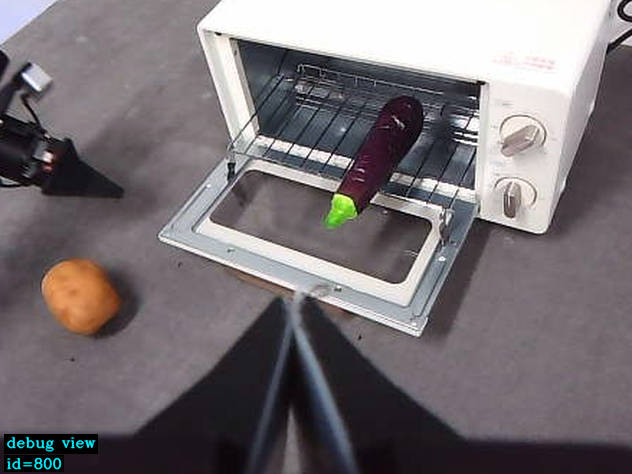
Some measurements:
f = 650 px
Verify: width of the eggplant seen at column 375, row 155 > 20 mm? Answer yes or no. Yes.
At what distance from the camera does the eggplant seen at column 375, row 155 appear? 615 mm.
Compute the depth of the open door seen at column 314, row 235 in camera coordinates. 702 mm.
